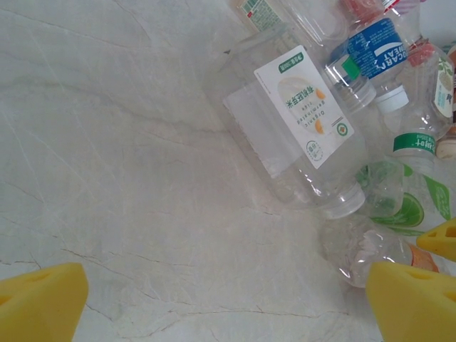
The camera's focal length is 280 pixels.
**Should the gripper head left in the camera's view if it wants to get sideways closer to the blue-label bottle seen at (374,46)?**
No.

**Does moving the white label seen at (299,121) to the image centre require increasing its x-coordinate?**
No.

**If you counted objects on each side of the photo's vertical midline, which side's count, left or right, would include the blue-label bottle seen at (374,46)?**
Right.

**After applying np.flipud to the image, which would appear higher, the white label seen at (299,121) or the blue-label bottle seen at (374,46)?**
The white label.

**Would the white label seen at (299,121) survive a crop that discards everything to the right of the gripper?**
No.

